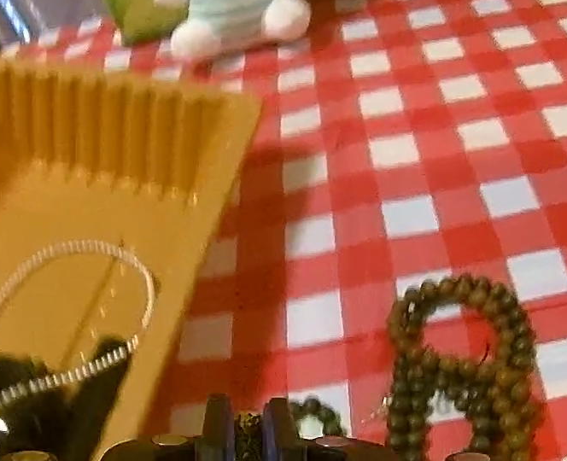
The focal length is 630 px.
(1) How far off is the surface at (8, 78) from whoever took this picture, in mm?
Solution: ~378 mm
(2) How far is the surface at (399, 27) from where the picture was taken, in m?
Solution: ~0.483 m
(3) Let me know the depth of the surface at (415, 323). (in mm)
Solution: ~279 mm
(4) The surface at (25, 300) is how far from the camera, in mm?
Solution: ~337 mm
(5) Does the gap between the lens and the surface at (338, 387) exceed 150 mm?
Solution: yes
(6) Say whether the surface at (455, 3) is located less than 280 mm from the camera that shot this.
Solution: no
